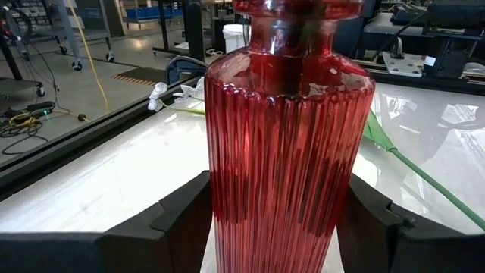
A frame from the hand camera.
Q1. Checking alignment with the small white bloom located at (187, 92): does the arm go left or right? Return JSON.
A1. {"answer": "left"}

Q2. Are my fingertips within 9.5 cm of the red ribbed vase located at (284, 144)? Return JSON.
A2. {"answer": true}

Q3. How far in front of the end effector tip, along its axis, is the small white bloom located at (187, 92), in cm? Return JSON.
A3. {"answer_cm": 22.4}

